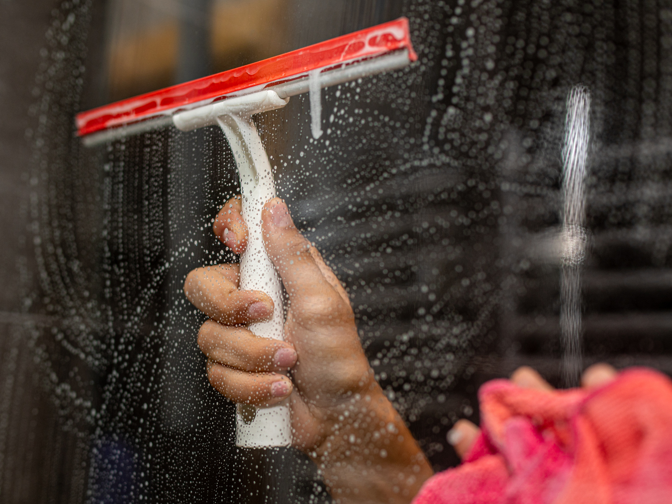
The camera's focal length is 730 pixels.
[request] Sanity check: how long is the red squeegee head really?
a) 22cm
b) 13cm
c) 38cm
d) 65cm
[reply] a)
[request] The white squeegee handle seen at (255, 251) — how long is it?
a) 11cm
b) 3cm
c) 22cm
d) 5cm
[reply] c)
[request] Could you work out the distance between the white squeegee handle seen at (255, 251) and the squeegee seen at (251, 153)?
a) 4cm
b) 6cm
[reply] b)
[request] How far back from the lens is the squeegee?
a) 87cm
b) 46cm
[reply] b)
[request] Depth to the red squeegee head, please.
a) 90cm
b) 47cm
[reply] b)
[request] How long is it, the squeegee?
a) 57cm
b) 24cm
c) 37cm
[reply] b)
